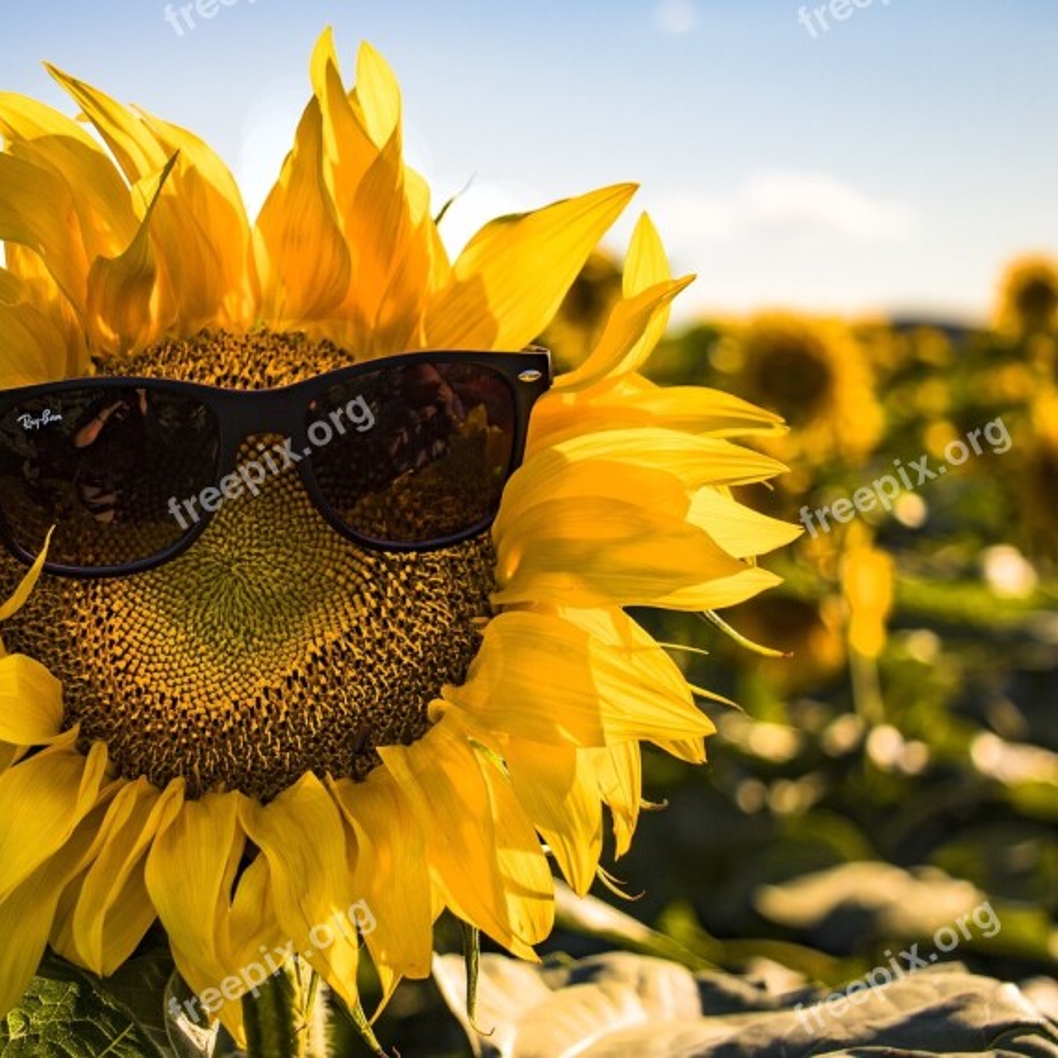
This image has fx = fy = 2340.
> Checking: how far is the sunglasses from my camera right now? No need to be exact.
57 cm
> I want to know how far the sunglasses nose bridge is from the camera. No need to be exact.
56 cm
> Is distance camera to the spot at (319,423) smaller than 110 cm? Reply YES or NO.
YES
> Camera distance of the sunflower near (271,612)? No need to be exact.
58 cm
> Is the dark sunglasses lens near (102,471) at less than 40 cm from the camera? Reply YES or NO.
NO
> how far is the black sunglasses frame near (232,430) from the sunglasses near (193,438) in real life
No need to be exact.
1 cm
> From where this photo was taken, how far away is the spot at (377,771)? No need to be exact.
57 cm
